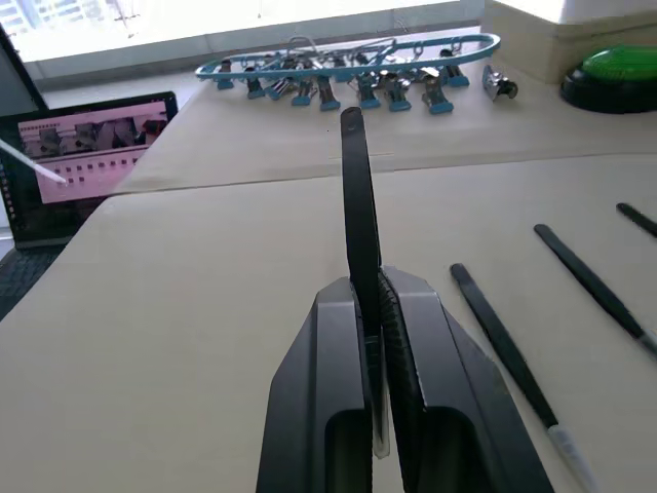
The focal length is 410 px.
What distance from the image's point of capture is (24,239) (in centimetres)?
60.2

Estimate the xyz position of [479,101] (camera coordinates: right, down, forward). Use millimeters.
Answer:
(148, -140, 396)

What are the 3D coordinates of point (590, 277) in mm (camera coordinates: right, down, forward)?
(136, 18, 209)

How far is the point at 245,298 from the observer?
22.8 centimetres

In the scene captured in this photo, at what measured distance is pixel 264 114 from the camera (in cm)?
44.7

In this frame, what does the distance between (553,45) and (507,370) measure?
333 millimetres

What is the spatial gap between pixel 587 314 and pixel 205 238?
230mm

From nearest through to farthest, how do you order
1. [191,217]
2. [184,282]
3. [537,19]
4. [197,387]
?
1. [197,387]
2. [184,282]
3. [191,217]
4. [537,19]

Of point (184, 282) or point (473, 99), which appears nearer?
point (184, 282)

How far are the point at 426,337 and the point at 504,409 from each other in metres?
0.016

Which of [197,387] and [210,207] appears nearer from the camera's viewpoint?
[197,387]

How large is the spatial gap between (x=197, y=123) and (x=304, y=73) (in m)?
0.133

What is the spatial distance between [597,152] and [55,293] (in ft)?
1.280

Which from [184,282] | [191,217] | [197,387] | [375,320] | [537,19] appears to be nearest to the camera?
[375,320]

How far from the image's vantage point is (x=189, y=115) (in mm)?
488

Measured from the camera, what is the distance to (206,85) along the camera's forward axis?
58.2 centimetres

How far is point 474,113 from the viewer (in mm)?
375

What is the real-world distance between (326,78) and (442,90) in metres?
0.125

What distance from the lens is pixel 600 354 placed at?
6.95 inches

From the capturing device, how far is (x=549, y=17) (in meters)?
0.377

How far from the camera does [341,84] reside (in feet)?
1.515

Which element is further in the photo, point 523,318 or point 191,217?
point 191,217

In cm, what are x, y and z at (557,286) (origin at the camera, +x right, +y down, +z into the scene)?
(11.9, 2.2, 20.9)
